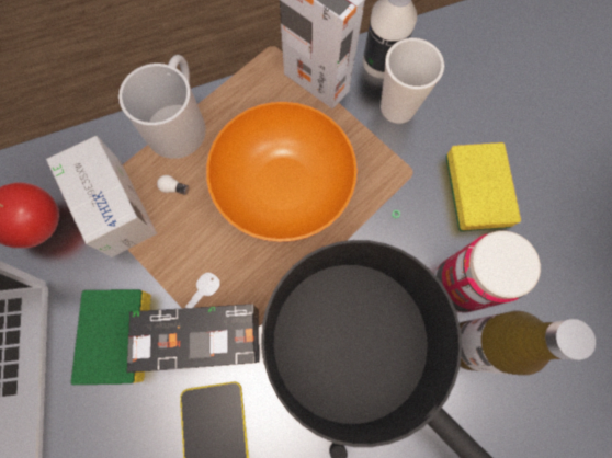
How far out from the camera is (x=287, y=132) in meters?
0.62

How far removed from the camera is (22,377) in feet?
1.80

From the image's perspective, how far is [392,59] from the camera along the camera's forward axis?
22.80 inches

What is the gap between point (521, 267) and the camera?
0.45 metres

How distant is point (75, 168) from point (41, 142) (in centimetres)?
13.6

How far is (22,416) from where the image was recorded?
21.12 inches

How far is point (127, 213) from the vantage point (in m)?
0.53

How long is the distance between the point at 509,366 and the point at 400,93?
0.33 metres

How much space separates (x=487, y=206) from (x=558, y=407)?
0.841 ft

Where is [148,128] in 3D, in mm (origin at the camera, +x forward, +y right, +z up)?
(550, -185, 119)

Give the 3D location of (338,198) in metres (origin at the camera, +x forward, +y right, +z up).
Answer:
(0.591, 0.042, 0.039)

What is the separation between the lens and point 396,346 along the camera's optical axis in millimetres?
565

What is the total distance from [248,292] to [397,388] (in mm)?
215

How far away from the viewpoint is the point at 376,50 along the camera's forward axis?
61.6 cm

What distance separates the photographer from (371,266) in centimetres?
58.3

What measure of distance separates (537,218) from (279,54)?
1.417 ft

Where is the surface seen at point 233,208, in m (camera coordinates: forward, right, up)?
(0.588, -0.092, 0.026)

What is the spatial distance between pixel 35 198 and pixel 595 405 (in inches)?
27.98
